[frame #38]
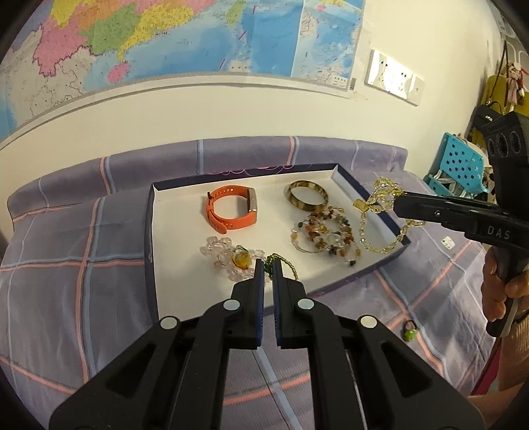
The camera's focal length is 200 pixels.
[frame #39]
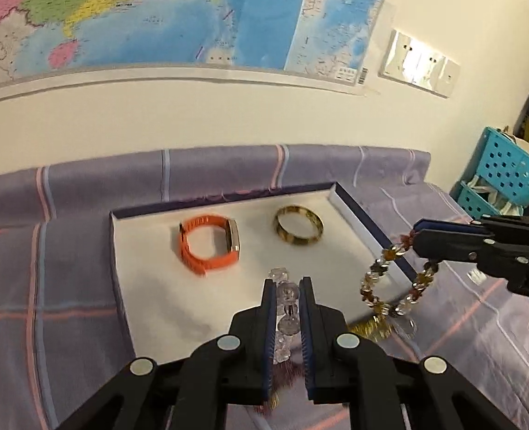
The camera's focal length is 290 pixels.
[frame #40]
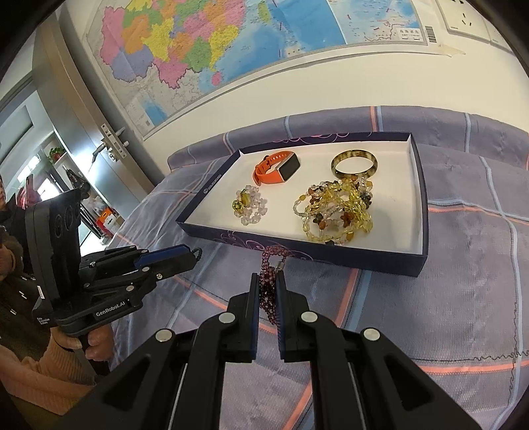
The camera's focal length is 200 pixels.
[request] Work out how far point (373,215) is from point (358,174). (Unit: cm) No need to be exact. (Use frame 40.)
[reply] Straight line: 6 cm.
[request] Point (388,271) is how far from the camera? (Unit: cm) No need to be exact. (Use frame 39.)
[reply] Approximately 32 cm.
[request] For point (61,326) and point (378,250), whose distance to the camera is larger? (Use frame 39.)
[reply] It would be point (378,250).
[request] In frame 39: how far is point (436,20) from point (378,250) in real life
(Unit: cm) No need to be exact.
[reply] They're about 44 cm apart.
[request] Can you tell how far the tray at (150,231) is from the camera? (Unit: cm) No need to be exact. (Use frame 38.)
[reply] Roughly 19 cm from the viewpoint.
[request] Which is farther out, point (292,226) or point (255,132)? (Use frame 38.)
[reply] Point (255,132) is the farther one.
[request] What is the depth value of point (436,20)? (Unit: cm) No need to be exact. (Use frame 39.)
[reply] Approximately 36 cm.
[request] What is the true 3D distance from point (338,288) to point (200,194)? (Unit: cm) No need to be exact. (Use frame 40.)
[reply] Best guess: 25 cm.
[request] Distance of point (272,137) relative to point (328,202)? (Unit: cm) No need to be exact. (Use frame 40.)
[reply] Close to 25 cm.
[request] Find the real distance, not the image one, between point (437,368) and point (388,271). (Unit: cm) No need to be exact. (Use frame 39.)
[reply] That's roughly 28 cm.
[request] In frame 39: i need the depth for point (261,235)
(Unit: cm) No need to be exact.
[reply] Its depth is about 33 cm.
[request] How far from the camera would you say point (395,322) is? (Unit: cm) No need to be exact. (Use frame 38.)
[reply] Somewhere near 17 cm.
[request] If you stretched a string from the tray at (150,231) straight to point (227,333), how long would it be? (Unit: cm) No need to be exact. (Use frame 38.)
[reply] They're about 17 cm apart.
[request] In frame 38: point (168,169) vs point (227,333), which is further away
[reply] I'd go with point (168,169).
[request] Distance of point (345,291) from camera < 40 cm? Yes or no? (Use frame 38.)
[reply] Yes.
